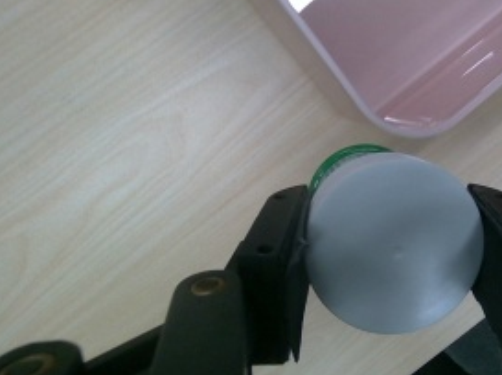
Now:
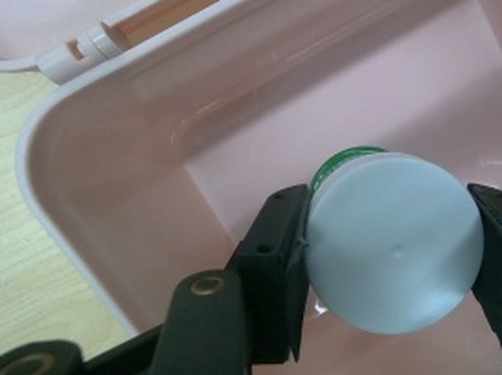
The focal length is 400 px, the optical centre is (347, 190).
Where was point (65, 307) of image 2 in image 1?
[139, 128]
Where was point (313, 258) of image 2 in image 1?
moved
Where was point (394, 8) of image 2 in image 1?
out of view
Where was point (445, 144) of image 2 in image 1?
out of view
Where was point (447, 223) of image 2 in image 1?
moved
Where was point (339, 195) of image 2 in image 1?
moved
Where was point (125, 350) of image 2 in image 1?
on the gripper
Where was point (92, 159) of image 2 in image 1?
out of view
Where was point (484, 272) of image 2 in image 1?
on the gripper
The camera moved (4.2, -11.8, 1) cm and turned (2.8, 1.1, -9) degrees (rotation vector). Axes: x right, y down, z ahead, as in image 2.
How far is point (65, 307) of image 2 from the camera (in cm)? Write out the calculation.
Match in image 1: (139, 128)
Lens distortion: small
Without the rotation = (139, 128) rotated by (-2.8, -1.1, 9) degrees = (142, 115)
Shift in y = 115 - 307 = -192 px
Pixels from centre = 115 - 190 = -75 px
Depth = (focal length × move down - pixels from centre × move ahead) / shift = (400 × (-11.8) - (-75) × 1) / (-192) = (-4720 - (-75)) / (-192) = -4645 / (-192) = 24.2 cm
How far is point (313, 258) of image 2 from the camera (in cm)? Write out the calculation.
Match in image 1: it moved, so can't triangulate
Depth by eye ≈ 8.8 cm
